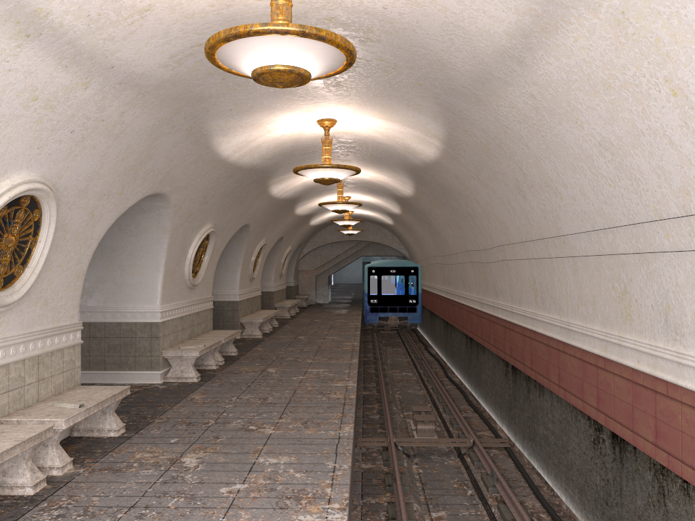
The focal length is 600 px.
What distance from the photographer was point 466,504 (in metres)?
7.56

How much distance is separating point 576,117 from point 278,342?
432 inches

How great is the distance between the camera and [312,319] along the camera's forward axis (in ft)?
68.9

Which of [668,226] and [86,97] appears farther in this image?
[86,97]

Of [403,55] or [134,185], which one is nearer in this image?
[403,55]

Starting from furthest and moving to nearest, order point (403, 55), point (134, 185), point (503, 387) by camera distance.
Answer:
1. point (503, 387)
2. point (134, 185)
3. point (403, 55)

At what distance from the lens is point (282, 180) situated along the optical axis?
42.4ft

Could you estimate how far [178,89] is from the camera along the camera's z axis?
6053 mm

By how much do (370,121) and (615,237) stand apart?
444 centimetres

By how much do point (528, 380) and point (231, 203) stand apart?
20.6 feet

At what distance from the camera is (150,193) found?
7818 millimetres

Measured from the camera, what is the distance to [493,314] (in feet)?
35.0

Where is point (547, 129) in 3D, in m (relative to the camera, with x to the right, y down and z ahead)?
(1.76, -1.16, 5.31)

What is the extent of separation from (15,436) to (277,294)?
17828 mm

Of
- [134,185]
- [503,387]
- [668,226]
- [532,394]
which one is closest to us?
[668,226]

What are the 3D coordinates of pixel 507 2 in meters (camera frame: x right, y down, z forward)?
(1.07, -1.72, 4.02)

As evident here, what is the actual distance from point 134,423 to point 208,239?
16.4 feet

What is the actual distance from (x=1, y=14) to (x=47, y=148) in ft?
5.41

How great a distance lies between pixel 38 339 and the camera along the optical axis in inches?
237

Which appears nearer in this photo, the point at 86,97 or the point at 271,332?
the point at 86,97

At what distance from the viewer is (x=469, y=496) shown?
781 cm

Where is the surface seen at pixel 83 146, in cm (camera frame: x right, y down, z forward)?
(-248, -108, 566)

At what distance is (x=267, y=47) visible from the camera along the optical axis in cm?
370
